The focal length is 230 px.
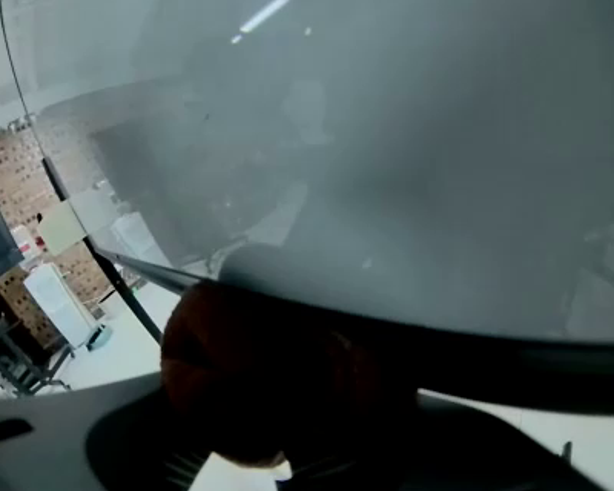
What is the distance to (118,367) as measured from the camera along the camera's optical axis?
1207 mm

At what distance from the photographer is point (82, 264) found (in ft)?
5.819

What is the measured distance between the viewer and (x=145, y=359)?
4.127 feet

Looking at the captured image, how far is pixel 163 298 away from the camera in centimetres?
195.4

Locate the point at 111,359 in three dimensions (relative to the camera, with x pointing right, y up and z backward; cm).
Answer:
(-145.2, -92.6, -127.8)

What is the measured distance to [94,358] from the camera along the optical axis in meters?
1.297

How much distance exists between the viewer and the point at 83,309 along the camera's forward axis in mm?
1487

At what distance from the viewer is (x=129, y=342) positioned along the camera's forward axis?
4.719 feet

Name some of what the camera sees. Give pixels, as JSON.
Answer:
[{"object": "dark reddish cloth", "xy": [267, 364]}]

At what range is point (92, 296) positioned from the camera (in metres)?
1.850
